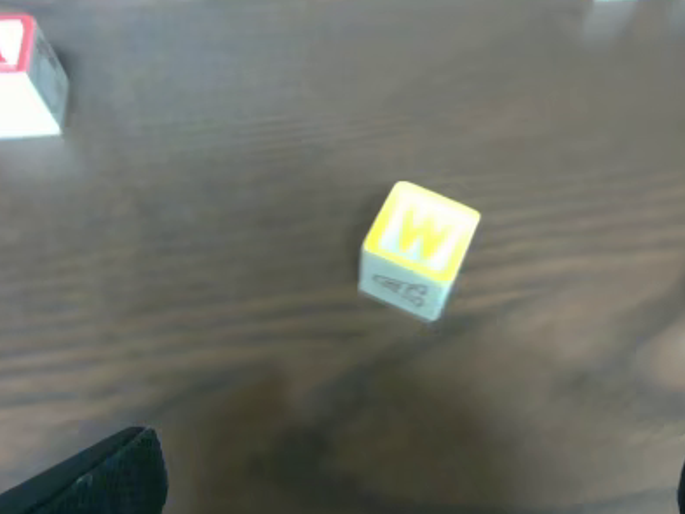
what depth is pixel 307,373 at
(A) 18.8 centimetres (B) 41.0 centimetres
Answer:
A
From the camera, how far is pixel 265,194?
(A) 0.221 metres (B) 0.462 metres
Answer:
A
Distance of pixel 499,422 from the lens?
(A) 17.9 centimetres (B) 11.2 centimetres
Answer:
A
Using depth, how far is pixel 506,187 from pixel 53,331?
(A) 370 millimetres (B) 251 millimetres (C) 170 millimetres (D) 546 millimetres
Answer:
C
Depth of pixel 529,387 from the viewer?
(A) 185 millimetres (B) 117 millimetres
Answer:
A
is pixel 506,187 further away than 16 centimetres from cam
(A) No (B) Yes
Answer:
B
